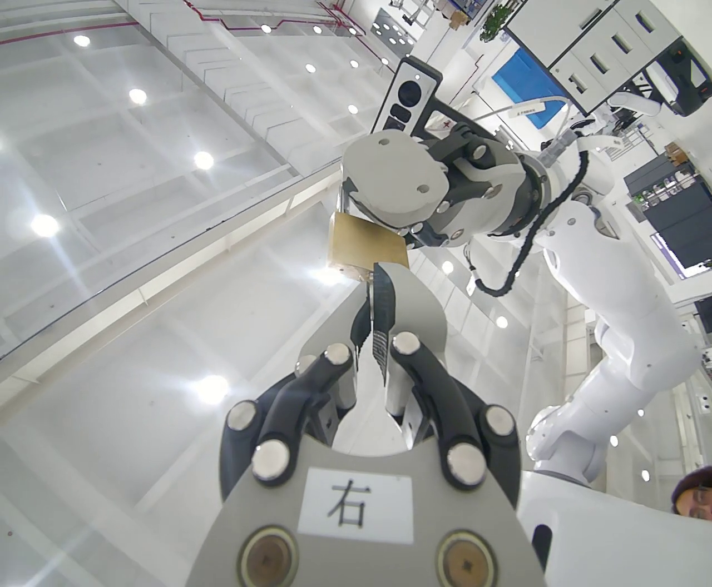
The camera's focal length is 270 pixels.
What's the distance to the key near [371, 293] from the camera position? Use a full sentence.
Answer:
Seen from the camera, the key near [371, 293] lies at a depth of 12 centimetres.
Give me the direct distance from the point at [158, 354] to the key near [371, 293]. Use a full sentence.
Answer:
As the crow flies, the point at [158, 354] to the key near [371, 293] is 298 centimetres.
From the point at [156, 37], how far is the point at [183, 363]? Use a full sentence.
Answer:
The distance from the point at [156, 37] to the point at [183, 363] is 461 centimetres.
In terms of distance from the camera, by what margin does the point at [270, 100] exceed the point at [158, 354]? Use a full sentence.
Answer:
The point at [270, 100] sits deeper in the scene than the point at [158, 354], by 156 centimetres.
